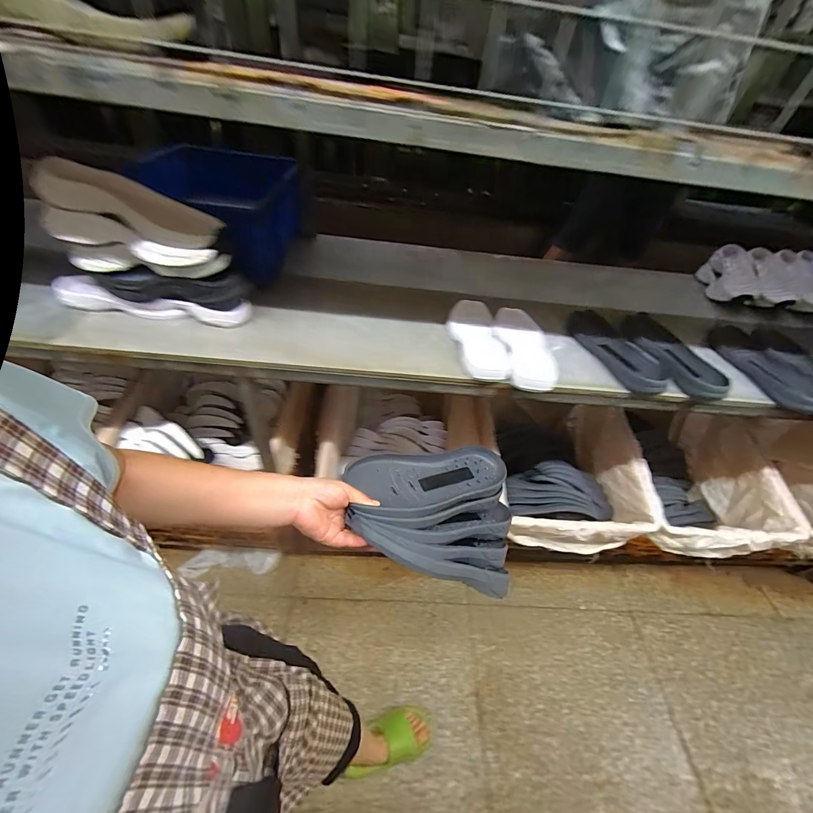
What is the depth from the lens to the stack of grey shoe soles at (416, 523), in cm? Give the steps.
Edges: (345, 519), (511, 519)
Actual size parallel to the image plane ≈ 25.2 cm
Apparent size = 511 - 345 = 166 px
Focal length ≈ 350 px
Depth = focal length · actual size / apparent size = 350 · 25.2 / 166 = 53.1 cm
